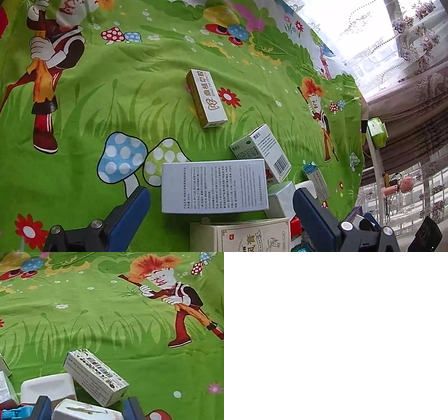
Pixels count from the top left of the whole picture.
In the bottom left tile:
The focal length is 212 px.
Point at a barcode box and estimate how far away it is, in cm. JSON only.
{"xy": [95, 377], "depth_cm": 21.6}
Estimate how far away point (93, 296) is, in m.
0.379
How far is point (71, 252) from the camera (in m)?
0.474
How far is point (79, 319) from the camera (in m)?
0.333
